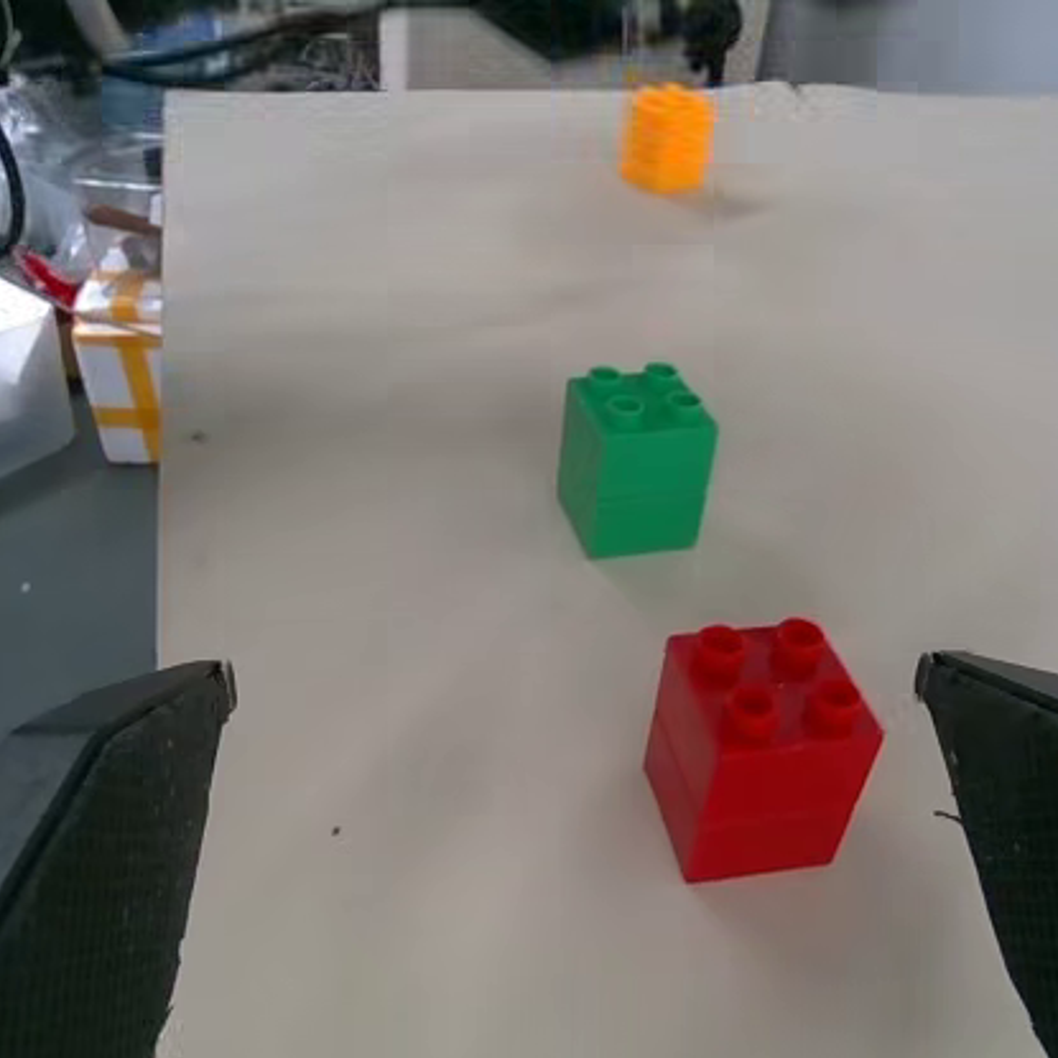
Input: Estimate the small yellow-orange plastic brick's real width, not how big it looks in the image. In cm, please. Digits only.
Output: 4.2
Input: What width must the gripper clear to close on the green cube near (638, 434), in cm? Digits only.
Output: 4.1
